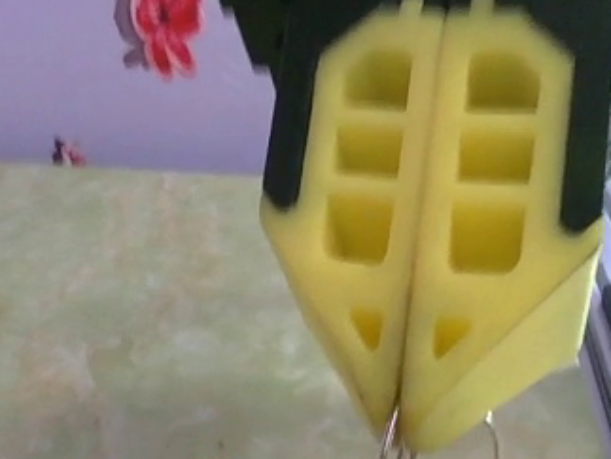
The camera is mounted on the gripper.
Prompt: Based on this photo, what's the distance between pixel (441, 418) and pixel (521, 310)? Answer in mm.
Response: 19 millimeters.

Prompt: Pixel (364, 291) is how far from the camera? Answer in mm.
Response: 107 millimeters.

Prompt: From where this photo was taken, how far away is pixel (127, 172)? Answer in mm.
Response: 704 millimeters.

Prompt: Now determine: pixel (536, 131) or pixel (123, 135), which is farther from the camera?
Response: Pixel (123, 135).

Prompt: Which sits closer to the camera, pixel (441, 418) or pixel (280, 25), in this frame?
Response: Pixel (441, 418).

